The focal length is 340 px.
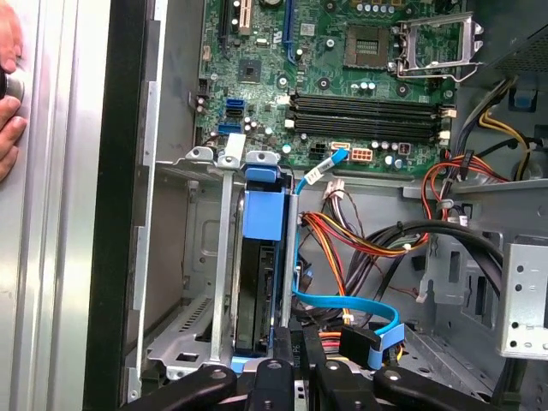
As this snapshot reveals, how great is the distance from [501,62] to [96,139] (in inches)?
14.99

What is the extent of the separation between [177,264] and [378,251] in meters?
0.18

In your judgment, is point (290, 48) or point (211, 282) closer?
point (290, 48)

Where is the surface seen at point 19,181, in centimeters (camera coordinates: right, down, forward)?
(-26.7, -3.0, 35.0)

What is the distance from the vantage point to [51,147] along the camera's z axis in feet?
1.15

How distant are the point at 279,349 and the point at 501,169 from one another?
1.019 feet

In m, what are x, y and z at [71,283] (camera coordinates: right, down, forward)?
(-0.212, 0.077, 0.351)

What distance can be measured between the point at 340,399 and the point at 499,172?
1.067 feet

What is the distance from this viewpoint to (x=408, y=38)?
31.3 cm

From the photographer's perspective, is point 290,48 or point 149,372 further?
point 290,48

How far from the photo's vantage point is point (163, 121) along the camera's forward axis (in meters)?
0.25

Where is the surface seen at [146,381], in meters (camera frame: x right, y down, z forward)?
(-0.067, 0.090, 0.176)

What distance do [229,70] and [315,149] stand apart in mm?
113

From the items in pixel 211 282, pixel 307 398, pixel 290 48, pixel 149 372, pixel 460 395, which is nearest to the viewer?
pixel 460 395

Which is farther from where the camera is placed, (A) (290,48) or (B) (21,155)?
(B) (21,155)

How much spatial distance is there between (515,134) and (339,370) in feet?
0.85

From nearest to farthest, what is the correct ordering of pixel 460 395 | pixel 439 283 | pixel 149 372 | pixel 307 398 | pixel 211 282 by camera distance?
pixel 460 395 → pixel 307 398 → pixel 149 372 → pixel 439 283 → pixel 211 282

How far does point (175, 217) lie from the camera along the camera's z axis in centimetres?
29.7

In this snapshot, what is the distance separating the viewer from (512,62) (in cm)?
27.2

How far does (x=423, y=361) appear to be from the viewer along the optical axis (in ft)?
0.84

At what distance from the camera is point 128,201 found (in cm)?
17.1

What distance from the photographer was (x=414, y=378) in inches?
4.03

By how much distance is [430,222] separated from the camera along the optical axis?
26.5 cm
